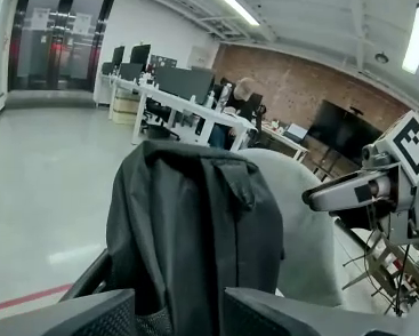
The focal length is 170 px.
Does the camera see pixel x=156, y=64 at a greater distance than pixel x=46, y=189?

yes

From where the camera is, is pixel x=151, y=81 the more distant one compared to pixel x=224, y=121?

yes

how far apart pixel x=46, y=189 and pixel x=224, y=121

About 4.9 ft apart.

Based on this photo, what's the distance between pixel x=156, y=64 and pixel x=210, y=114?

Estimated: 4.4 ft.

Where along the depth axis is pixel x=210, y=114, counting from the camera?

The camera is 4.3 ft from pixel x=210, y=114.

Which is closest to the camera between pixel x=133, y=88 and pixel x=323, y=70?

That would be pixel x=133, y=88.

